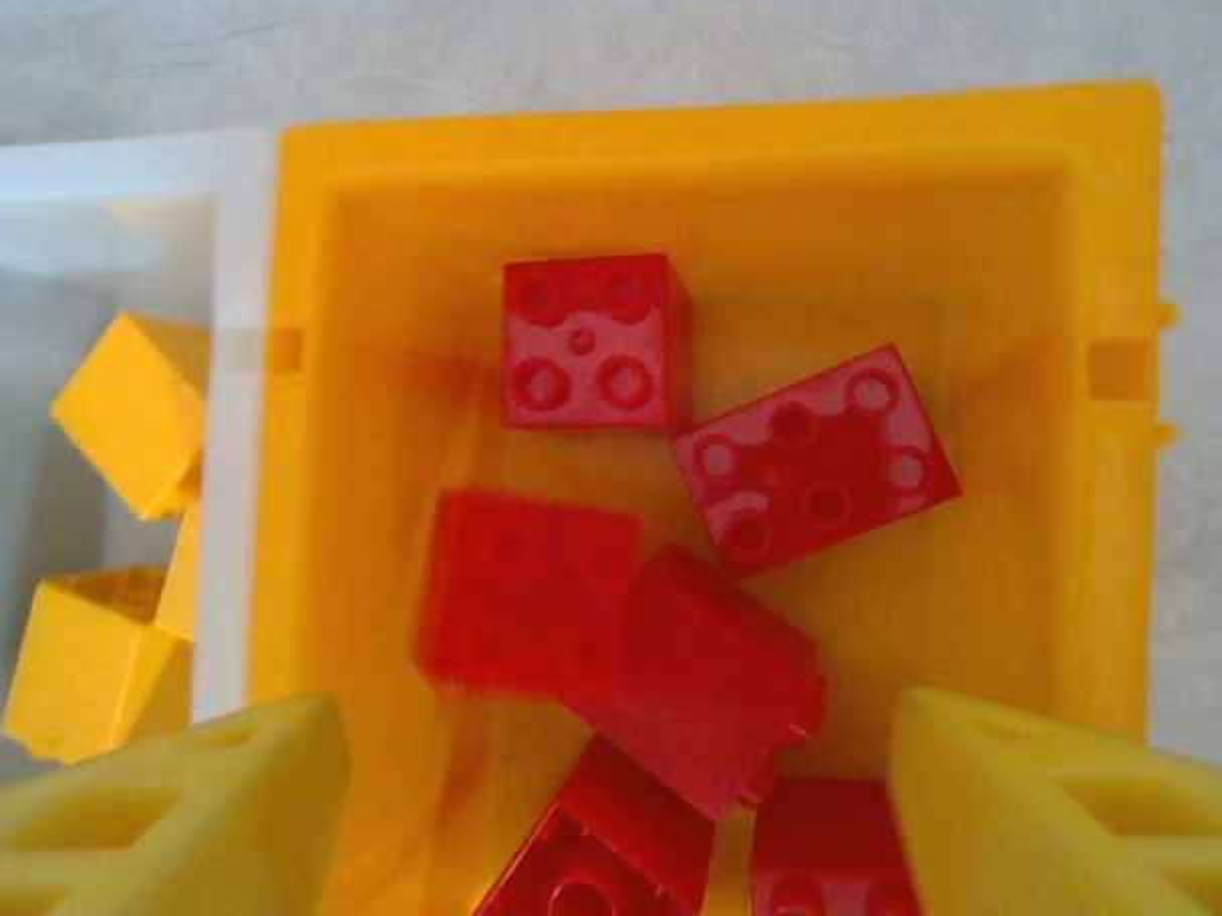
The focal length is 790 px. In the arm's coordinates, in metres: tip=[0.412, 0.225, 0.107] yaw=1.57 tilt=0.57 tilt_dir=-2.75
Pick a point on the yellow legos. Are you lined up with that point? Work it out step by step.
Yellow legos: at (129, 403)
Going straight down, the gripper lands at: (684, 643)
Offset right in the picture ≈ -0.127 m
Offset up in the picture ≈ 0.049 m
Picture right, in the arm's axes = (cos(yaw), sin(yaw)) = (cos(1.57), sin(1.57)) = (0.001, 1.000)
Picture up, in the arm's axes = (-sin(yaw), cos(yaw)) = (-1.000, 0.001)
Move = offset right * picture right + offset up * picture up = -0.127 * (0.001, 1.000) + 0.049 * (-1.000, 0.001) = (-0.049, -0.127) m
New position = tip + move = (0.412, 0.225) + (-0.049, -0.127) = (0.363, 0.098) m
Distance to move = sqrt((-0.049)^2 + (-0.127)^2) = 0.136 m
Lined up (within 0.02 m)? 0.136 >= 0.02, so no
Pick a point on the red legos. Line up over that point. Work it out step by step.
Red legos: at (814, 453)
Going straight down, the gripper lands at: (684, 643)
Offset right in the picture ≈ 0.024 m
Offset up in the picture ≈ 0.035 m
Picture right, in the arm's axes = (cos(yaw), sin(yaw)) = (cos(1.57), sin(1.57)) = (0.001, 1.000)
Picture up, in the arm's axes = (-sin(yaw), cos(yaw)) = (-1.000, 0.001)
Move = offset right * picture right + offset up * picture up = 0.024 * (0.001, 1.000) + 0.035 * (-1.000, 0.001) = (-0.035, 0.024) m
New position = tip + move = (0.412, 0.225) + (-0.035, 0.024) = (0.377, 0.249) m
Distance to move = sqrt((-0.035)^2 + 0.024^2) = 0.042 m
Lined up already (within 0.02 m)? 0.042 >= 0.02, so no
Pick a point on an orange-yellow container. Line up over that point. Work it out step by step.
Orange-yellow container: at (693, 172)
Going straight down, the gripper lands at: (684, 643)
Offset right in the picture ≈ 0.009 m
Offset up in the picture ≈ 0.072 m
Picture right, in the arm's axes = (cos(yaw), sin(yaw)) = (cos(1.57), sin(1.57)) = (0.001, 1.000)
Picture up, in the arm's axes = (-sin(yaw), cos(yaw)) = (-1.000, 0.001)
Move = offset right * picture right + offset up * picture up = 0.009 * (0.001, 1.000) + 0.072 * (-1.000, 0.001) = (-0.072, 0.009) m
New position = tip + move = (0.412, 0.225) + (-0.072, 0.009) = (0.340, 0.234) m
Distance to move = sqrt((-0.072)^2 + 0.009^2) = 0.073 m
Lined up already (within 0.02 m)? 0.073 >= 0.02, so no
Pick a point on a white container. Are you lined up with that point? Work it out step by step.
White container: at (89, 182)
Going straight down, the gripper lands at: (684, 643)
Offset right in the picture ≈ -0.091 m
Offset up in the picture ≈ 0.080 m
Picture right, in the arm's axes = (cos(yaw), sin(yaw)) = (cos(1.57), sin(1.57)) = (0.001, 1.000)
Picture up, in the arm's axes = (-sin(yaw), cos(yaw)) = (-1.000, 0.001)
Move = offset right * picture right + offset up * picture up = -0.091 * (0.001, 1.000) + 0.080 * (-1.000, 0.001) = (-0.080, -0.091) m
New position = tip + move = (0.412, 0.225) + (-0.080, -0.091) = (0.332, 0.134) m
Distance to move = sqrt((-0.080)^2 + (-0.091)^2) = 0.121 m
Lined up (within 0.02 m)? 0.121 >= 0.02, so no
